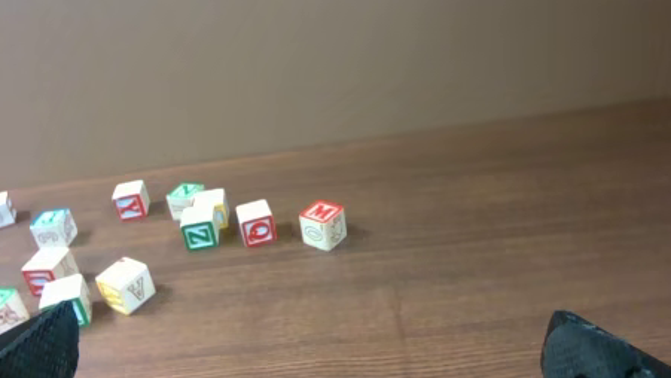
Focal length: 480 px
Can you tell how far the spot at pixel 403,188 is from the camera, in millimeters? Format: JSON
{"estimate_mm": 517}
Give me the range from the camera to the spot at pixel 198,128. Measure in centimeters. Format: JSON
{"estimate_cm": 61.4}
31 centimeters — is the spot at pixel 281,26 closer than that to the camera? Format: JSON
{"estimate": false}
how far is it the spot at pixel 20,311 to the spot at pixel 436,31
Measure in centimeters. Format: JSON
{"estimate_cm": 51.7}
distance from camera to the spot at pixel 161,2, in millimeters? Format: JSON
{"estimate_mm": 535}
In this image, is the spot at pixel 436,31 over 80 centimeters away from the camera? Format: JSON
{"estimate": false}
